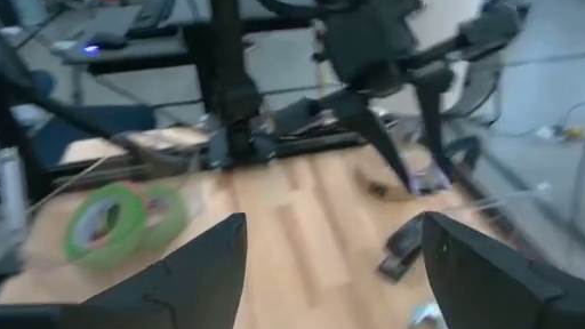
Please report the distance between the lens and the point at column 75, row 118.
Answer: 0.608 meters
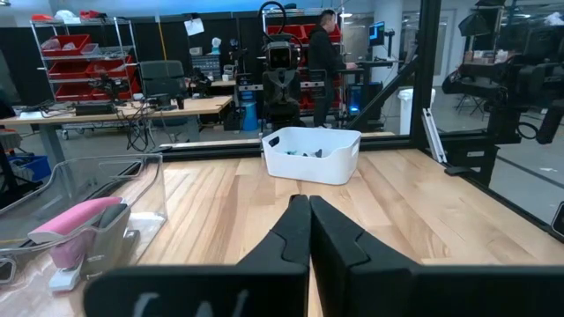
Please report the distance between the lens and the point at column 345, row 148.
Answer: 0.549 meters
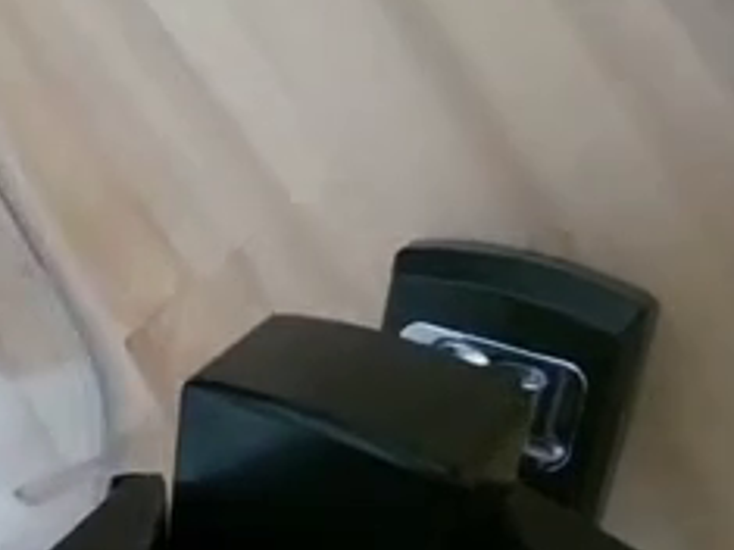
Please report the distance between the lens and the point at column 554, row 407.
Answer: 0.123 meters
